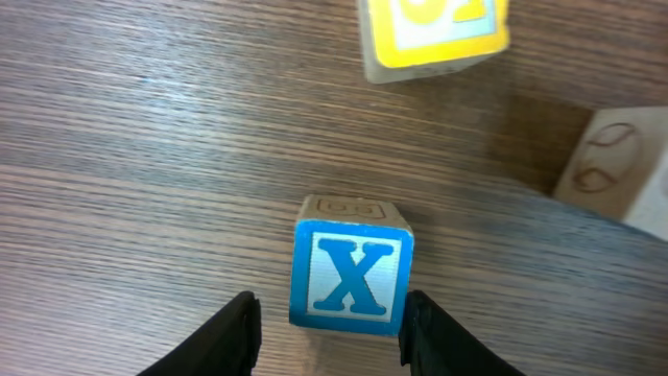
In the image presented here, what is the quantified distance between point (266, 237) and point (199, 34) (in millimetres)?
70

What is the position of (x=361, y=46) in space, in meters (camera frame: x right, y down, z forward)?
(0.009, -0.045, 0.107)

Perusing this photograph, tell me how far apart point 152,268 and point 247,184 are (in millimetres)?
48

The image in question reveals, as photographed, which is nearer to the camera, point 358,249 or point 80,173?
point 358,249

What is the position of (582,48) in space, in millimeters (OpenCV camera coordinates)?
(78, -44, 105)

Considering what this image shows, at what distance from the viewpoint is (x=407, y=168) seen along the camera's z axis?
0.113 m

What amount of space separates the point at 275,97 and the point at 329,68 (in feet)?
0.065

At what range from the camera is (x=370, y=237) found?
0.256 feet

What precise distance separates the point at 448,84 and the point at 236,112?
0.069 meters

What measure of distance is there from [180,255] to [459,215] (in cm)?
9.9

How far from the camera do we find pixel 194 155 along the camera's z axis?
11.4 cm

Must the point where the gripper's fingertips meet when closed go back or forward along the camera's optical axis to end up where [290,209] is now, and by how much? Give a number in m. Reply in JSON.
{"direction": "forward", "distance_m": 0.021}

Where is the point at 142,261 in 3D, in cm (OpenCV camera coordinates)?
(-6.9, 2.6, 12.1)

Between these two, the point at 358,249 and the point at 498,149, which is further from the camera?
the point at 498,149

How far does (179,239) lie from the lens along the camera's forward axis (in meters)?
0.119

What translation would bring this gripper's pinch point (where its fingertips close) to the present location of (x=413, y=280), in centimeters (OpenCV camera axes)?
(2.9, -0.1, 2.5)

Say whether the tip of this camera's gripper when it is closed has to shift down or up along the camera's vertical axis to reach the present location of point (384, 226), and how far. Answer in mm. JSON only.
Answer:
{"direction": "up", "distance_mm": 25}

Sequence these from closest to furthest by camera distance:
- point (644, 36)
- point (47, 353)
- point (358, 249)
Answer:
point (358, 249)
point (644, 36)
point (47, 353)

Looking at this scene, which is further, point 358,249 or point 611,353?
point 611,353

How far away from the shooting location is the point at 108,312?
4.91 inches

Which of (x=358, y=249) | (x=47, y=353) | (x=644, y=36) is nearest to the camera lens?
(x=358, y=249)

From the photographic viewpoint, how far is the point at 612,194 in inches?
3.51

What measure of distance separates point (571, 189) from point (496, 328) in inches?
2.21

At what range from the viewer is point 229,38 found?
0.107 m

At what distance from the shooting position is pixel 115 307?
4.90 inches

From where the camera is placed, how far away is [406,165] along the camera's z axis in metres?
0.113

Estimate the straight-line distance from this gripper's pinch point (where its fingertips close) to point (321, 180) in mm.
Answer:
42
